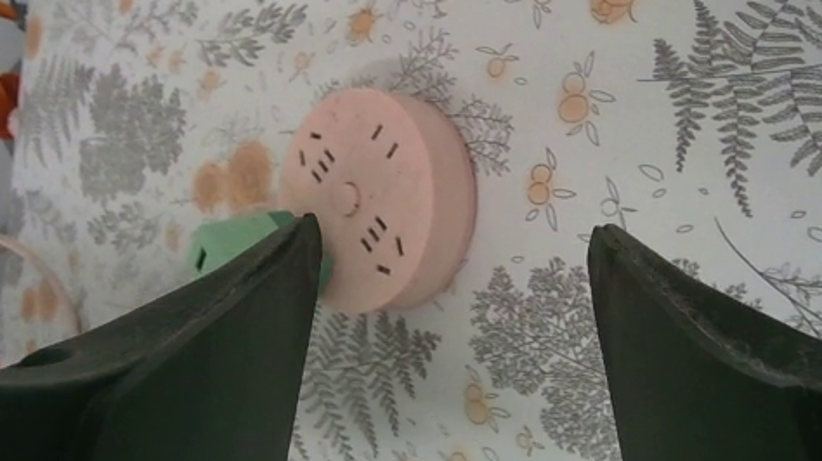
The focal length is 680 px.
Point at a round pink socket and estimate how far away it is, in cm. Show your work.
Location: (378, 163)
Edge pixels: (364, 89), (392, 305)
Size in the image = √((392 - 364)² + (305 - 89)²) = 218 px
True size ≈ 9.5 cm
Depth = focal length · true size / size in the image = 680 · 9.5 / 218 = 29.6 cm
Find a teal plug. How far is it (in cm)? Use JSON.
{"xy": [221, 241], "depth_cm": 27.7}
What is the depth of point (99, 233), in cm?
50.8
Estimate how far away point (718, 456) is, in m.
0.076
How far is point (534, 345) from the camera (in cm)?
27.2
